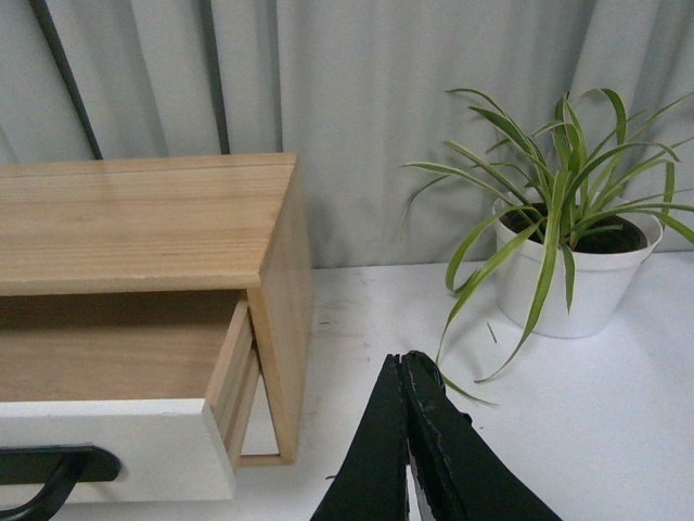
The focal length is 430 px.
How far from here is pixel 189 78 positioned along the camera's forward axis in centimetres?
49.0

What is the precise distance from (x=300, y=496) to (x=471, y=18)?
52.4 centimetres

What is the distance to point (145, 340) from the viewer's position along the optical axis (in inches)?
13.86

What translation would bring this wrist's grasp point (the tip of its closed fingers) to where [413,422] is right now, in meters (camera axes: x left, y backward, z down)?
(-0.005, 0.019, 0.007)

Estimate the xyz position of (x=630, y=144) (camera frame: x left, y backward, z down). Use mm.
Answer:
(-256, -387, -109)

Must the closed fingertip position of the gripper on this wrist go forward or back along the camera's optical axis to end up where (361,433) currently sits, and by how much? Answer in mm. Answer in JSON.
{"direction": "back", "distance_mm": 27}

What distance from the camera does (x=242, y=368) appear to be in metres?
0.283

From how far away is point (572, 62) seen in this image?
1.681 ft

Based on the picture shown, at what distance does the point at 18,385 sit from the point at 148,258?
13.7 centimetres

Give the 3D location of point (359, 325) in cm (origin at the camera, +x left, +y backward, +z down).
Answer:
(-1.6, -56.8, 7.8)

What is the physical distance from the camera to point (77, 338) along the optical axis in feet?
1.167

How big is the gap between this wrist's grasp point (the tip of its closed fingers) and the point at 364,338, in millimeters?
452

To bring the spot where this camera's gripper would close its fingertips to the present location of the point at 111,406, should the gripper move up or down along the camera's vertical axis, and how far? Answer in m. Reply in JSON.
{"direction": "down", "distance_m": 0.046}

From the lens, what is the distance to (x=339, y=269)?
0.680m

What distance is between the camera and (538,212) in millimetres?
500

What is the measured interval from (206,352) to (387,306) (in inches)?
12.18

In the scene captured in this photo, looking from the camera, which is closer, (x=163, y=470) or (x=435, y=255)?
(x=163, y=470)

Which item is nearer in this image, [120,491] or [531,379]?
[120,491]

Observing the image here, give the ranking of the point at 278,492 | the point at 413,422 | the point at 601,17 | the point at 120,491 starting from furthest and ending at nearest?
1. the point at 601,17
2. the point at 278,492
3. the point at 120,491
4. the point at 413,422

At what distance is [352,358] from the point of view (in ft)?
1.693

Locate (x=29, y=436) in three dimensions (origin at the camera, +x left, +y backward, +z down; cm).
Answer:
(15.8, -21.2, 8.5)

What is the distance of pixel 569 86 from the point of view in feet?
1.709

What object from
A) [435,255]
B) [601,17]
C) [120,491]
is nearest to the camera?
[120,491]

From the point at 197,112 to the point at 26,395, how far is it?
347 millimetres

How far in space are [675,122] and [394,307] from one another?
41.5 cm

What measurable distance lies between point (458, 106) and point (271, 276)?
0.360 metres

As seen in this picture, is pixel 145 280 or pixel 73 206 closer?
pixel 145 280
